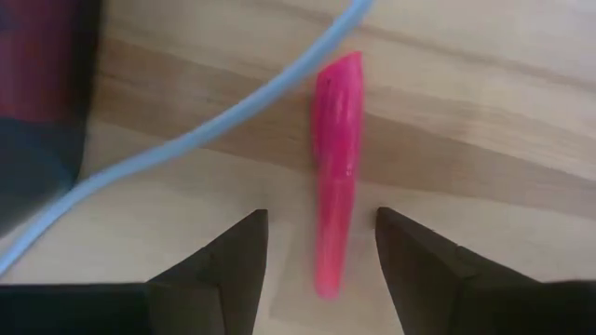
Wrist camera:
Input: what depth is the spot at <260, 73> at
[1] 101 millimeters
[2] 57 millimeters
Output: 1
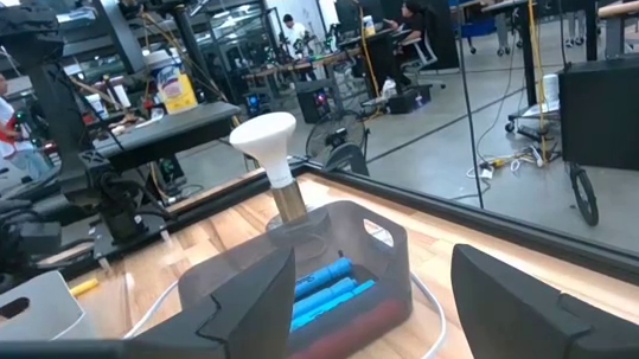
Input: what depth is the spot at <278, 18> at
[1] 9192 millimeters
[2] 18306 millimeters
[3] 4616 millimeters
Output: 3
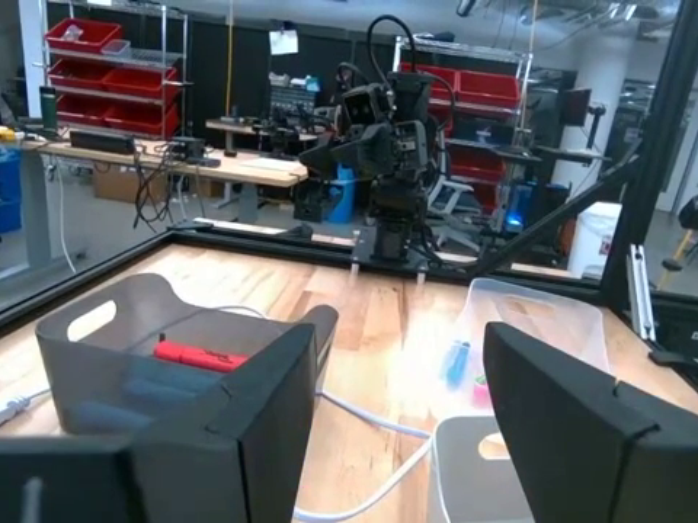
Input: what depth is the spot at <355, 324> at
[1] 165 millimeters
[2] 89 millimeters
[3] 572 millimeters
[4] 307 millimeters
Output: 3
